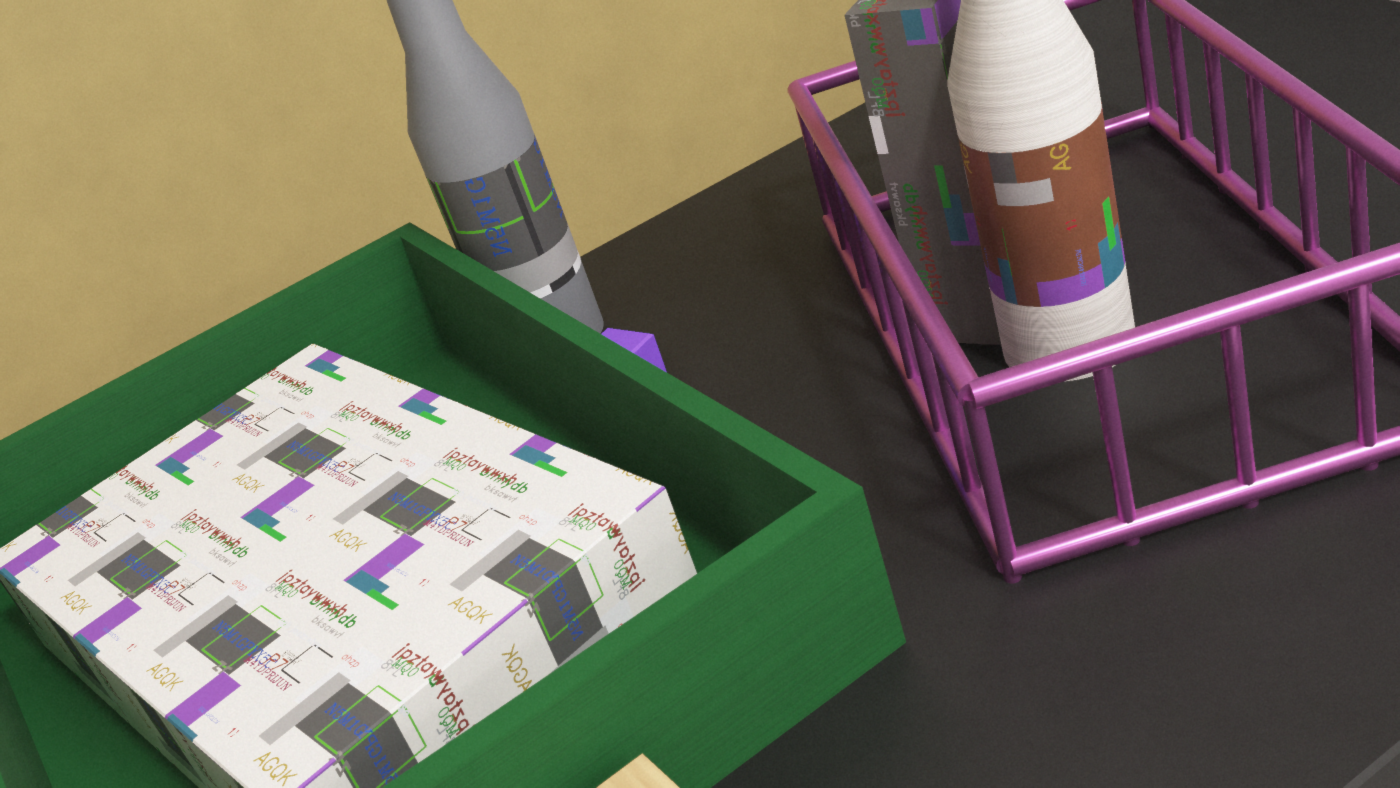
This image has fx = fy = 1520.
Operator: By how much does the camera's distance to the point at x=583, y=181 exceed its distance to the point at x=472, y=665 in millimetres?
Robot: 710
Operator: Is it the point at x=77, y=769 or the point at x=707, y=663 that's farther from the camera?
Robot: point at x=77, y=769
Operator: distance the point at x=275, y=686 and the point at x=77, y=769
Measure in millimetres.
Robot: 146
